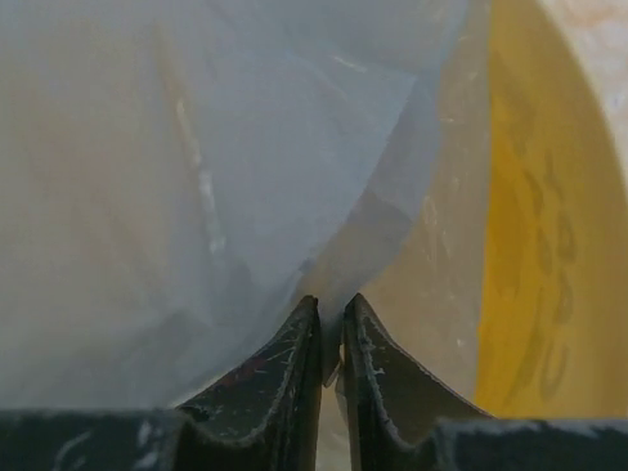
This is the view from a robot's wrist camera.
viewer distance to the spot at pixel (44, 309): 27.3 cm
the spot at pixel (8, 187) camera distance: 27.9 cm
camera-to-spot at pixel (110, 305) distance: 26.6 cm
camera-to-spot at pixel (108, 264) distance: 26.7 cm
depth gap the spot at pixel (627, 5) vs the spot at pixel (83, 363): 6.8 cm
